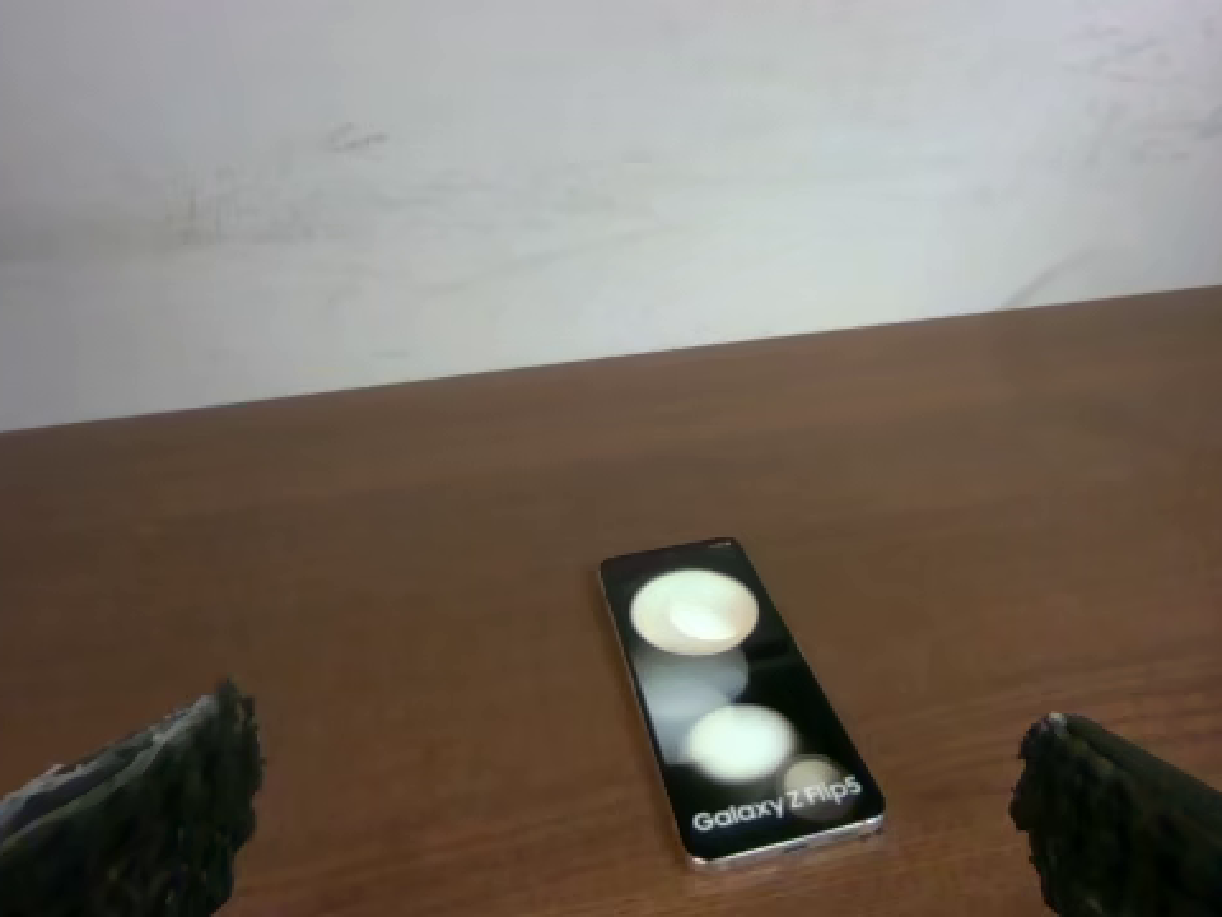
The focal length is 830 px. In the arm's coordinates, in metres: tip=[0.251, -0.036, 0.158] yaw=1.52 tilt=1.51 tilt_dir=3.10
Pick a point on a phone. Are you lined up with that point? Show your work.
Phone: at (770, 785)
Where the gripper would land if lowered straight down: below the picture
Error right in the picture: about 0.030 m
Error up in the picture: about 0.128 m
Picture right, in the arm's axes = (cos(yaw), sin(yaw)) = (cos(1.52), sin(1.52)) = (0.051, 0.999)
Picture up, in the arm's axes = (-sin(yaw), cos(yaw)) = (-0.999, 0.051)
Move = error right * picture right + error up * picture up = 0.030 * (0.051, 0.999) + 0.128 * (-0.999, 0.051) = (-0.126, 0.036) m
Target = tip + move = (0.251, -0.036) + (-0.126, 0.036) = (0.125, 0.000) m
Distance to move = sqrt((-0.126)^2 + 0.036^2) = 0.131 m
Lined up (within 0.02 m)? 0.131 >= 0.02, so no
